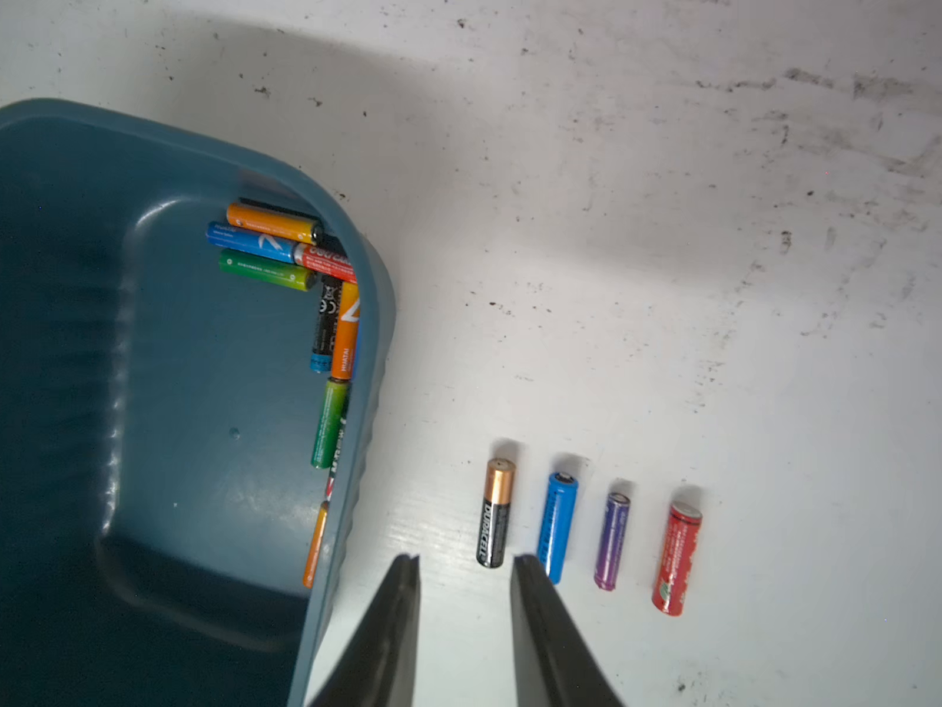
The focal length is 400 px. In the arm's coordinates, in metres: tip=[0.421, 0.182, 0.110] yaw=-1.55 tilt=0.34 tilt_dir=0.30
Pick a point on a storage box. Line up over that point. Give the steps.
Storage box: at (30, 294)
Going straight down, the gripper lands at: (476, 434)
Gap right in the image: about -0.176 m
Gap up in the image: about 0.063 m
Image right, in the arm's axes = (cos(yaw), sin(yaw)) = (cos(-1.55), sin(-1.55)) = (0.021, -1.000)
Image up, in the arm's axes = (-sin(yaw), cos(yaw)) = (1.000, 0.021)
Move = gap right * image right + gap up * image up = -0.176 * (0.021, -1.000) + 0.063 * (1.000, 0.021) = (0.059, 0.177) m
Goal = tip + move = (0.421, 0.182) + (0.059, 0.177) = (0.480, 0.359) m
Distance to move = sqrt(0.059^2 + 0.177^2) = 0.187 m
Already lined up (within 0.02 m)? 0.187 >= 0.02, so no
